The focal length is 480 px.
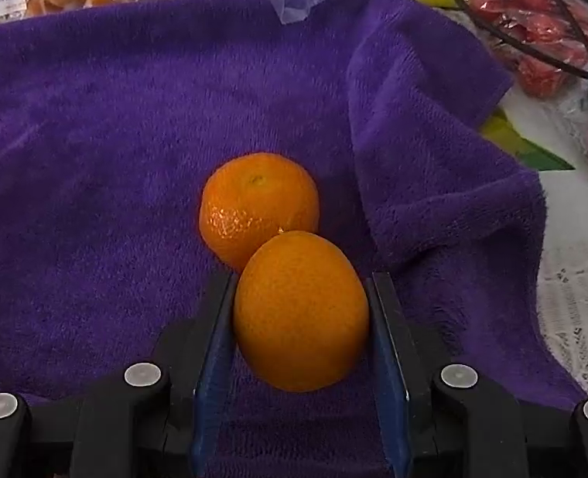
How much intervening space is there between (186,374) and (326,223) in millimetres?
107

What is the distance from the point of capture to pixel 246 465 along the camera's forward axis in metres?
0.11

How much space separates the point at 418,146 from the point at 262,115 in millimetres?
83

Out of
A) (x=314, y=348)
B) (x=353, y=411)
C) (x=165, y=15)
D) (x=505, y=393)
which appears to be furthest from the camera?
(x=165, y=15)

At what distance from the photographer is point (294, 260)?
0.11 metres

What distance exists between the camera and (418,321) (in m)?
0.13

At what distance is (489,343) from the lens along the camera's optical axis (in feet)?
0.40

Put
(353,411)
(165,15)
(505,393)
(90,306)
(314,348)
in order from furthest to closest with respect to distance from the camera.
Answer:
1. (165,15)
2. (90,306)
3. (353,411)
4. (314,348)
5. (505,393)

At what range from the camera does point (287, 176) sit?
0.15 meters

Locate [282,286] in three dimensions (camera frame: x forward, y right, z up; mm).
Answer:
(102, -2, -10)

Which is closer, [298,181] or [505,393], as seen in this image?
[505,393]

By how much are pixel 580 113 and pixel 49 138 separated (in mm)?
267

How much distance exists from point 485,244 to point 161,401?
9.8 cm

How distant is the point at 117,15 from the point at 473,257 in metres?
0.21

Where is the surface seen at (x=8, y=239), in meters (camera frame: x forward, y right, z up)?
(0.180, -0.122, -0.004)

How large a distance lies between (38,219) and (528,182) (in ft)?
0.61

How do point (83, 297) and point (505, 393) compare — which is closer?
point (505, 393)

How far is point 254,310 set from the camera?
0.334 feet

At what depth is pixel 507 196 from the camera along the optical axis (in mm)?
122

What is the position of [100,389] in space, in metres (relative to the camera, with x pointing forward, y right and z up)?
(0.074, -0.032, -0.026)

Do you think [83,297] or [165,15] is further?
[165,15]

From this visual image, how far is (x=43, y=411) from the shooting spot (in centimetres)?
7.3

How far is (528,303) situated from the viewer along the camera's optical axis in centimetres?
14.5
